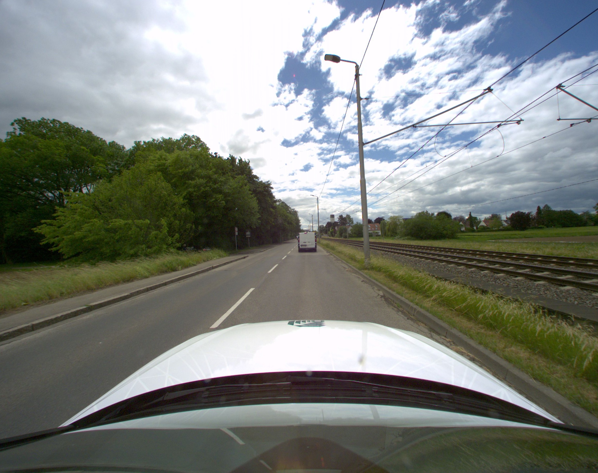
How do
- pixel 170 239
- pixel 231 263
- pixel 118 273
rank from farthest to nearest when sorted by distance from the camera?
1. pixel 170 239
2. pixel 231 263
3. pixel 118 273

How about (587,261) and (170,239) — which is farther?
(170,239)

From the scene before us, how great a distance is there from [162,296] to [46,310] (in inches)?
91.6

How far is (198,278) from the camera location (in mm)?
9744

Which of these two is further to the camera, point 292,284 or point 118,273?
point 118,273

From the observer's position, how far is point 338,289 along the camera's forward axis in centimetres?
638

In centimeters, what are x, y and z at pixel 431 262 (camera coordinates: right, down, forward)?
(659, 141, 1154)

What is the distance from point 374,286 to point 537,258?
34.7 feet

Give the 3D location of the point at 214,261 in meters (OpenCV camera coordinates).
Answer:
(-6.29, 1.84, 15.79)

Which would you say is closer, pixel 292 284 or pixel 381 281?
pixel 381 281

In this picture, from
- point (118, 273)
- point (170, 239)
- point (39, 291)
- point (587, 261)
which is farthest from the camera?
point (170, 239)

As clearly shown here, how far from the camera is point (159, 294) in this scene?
22.5ft

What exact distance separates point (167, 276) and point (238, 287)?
4.93 meters

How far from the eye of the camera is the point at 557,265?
9.00 meters

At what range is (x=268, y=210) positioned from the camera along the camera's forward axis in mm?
39133

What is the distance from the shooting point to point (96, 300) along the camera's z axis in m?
5.90

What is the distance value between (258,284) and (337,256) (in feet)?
31.3

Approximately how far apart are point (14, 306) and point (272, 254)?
16074 millimetres

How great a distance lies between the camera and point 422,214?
228ft

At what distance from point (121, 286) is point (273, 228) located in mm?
46760

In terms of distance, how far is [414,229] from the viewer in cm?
6806

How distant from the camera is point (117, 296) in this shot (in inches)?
248

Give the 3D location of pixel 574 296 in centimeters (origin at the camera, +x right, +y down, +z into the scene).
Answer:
(633, 141, 521)
